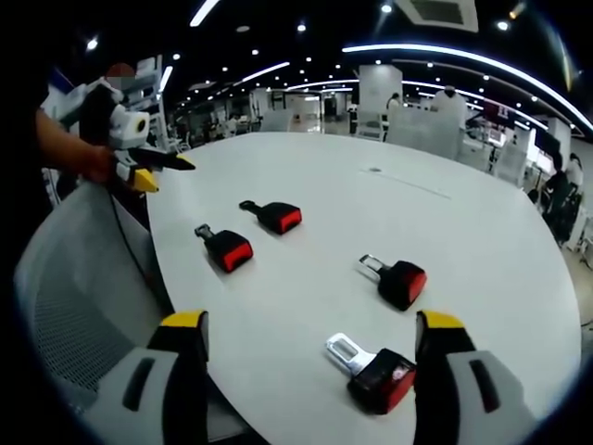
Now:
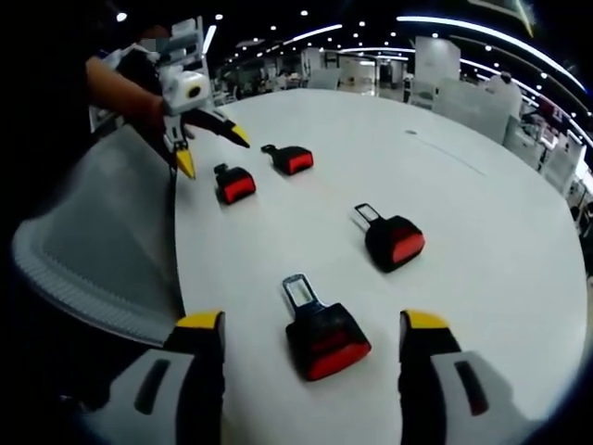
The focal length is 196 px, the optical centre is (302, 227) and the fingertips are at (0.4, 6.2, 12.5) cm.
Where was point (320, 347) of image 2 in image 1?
[386, 387]
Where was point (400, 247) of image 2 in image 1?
[413, 288]
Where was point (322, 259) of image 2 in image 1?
[345, 314]
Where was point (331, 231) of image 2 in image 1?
[343, 286]
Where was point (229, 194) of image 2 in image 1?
[228, 262]
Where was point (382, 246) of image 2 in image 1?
[397, 291]
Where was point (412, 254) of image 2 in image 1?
[420, 290]
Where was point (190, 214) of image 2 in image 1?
[185, 285]
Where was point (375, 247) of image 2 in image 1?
[390, 293]
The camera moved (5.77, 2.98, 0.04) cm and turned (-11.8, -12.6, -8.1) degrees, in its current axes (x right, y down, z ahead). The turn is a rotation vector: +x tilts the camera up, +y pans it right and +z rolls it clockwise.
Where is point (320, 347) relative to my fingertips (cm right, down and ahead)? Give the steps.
Match in image 1: (386, 387)
Lens distortion: too large to triangulate
Depth: about 10.6 cm
Right of the camera: about 1.1 cm
Down from the camera: about 7.4 cm
From the fingertips = (right, down, depth) - fingertips = (1.1, 7.4, 10.6) - (0.4, 6.2, 12.5) = (0.7, 1.2, -1.9) cm
Between the fingers? maybe
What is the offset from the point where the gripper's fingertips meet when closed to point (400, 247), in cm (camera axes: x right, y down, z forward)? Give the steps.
Match in image 1: (413, 288)
Lens distortion: too large to triangulate
Depth: about 15.8 cm
Right of the camera: about 8.7 cm
Down from the camera: about 1.8 cm
From the fingertips = (right, down, depth) - fingertips = (8.7, 1.8, 15.8) - (0.4, 6.2, 12.5) = (8.3, -4.4, 3.3) cm
Between the fingers? no
